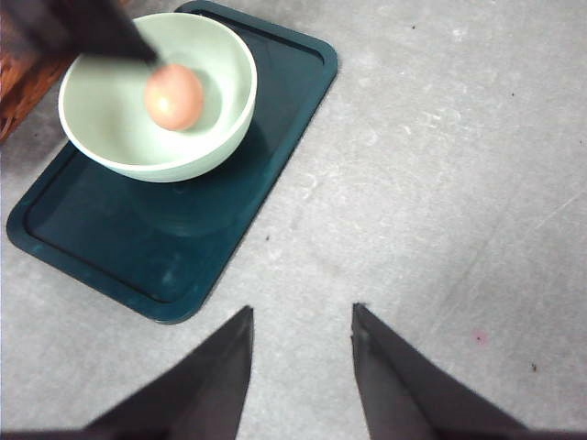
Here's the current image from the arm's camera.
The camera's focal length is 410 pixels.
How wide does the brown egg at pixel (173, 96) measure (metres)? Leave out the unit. 0.042
